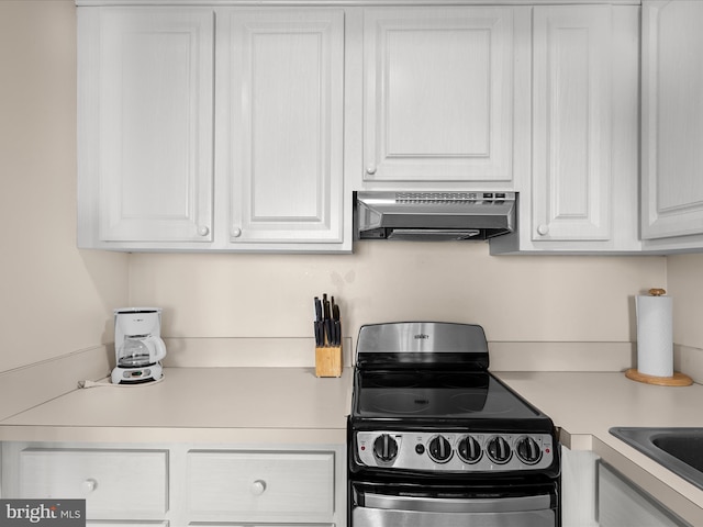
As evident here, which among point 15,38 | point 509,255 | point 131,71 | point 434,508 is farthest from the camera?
point 509,255

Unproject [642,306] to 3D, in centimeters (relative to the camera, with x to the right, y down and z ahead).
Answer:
(117, 18, 165)

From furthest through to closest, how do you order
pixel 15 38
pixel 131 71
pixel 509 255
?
pixel 509 255
pixel 131 71
pixel 15 38

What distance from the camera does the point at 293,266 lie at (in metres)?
1.88

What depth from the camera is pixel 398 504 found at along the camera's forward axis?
3.60ft

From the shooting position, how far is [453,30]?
1.53m

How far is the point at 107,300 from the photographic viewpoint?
1717mm

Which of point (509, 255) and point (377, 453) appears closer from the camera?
point (377, 453)

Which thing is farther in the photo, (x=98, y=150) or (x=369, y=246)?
(x=369, y=246)

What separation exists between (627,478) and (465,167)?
3.49 feet

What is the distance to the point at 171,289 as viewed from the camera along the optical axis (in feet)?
6.16

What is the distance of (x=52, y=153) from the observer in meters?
1.43

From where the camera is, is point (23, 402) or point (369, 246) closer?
point (23, 402)

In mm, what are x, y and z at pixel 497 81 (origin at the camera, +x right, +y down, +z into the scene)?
(543, -678, 1526)

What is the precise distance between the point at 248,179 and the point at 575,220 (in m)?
1.23

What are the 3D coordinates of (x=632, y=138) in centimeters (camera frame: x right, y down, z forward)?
(105, -47, 153)

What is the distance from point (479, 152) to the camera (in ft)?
5.01

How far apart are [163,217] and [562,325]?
69.4 inches

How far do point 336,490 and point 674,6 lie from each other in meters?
1.93

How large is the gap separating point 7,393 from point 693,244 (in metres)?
2.18

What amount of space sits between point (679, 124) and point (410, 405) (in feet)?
4.26

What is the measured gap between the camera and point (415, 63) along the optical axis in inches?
60.3

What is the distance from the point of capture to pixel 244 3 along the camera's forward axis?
5.04 feet
